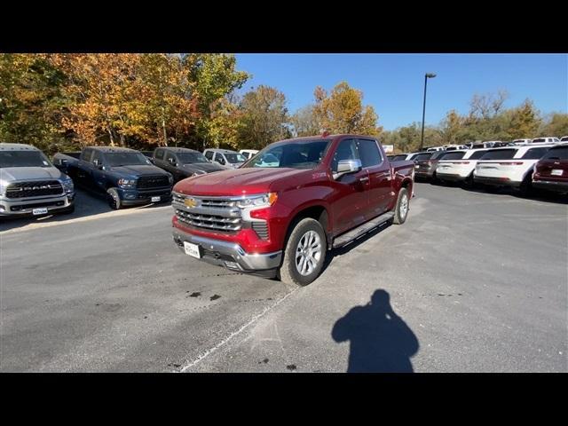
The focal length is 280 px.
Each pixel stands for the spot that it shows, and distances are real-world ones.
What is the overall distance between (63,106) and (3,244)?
17.4 metres

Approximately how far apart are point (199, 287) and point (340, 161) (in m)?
2.58

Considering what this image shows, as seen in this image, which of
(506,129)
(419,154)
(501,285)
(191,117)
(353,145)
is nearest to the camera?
(501,285)

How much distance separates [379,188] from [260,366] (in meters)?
3.91

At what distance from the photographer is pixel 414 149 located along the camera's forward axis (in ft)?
172

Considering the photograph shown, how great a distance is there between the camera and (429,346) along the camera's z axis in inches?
96.7

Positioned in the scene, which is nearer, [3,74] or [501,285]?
[501,285]

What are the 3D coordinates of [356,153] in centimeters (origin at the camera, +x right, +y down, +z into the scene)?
(122, -101, 474)

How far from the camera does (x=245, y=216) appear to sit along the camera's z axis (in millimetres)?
3061

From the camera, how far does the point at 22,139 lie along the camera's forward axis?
651 inches

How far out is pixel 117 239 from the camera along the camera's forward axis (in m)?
5.98

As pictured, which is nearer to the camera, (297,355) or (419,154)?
(297,355)

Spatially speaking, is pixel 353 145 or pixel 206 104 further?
pixel 206 104

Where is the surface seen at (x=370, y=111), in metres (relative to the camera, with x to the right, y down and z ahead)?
(11.51, -13.52, 37.34)

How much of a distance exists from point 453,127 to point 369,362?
57.0 m

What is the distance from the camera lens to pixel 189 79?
2117cm

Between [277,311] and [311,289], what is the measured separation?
636 millimetres

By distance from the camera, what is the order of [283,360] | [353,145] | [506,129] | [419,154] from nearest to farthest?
[283,360], [353,145], [419,154], [506,129]

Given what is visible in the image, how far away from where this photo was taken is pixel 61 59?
15.8 m

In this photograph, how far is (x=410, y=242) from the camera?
5395 millimetres

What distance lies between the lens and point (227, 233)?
3.19 meters

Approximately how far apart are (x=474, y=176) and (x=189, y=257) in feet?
39.5

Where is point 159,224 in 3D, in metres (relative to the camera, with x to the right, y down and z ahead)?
(-3.18, 0.31, 7.17)
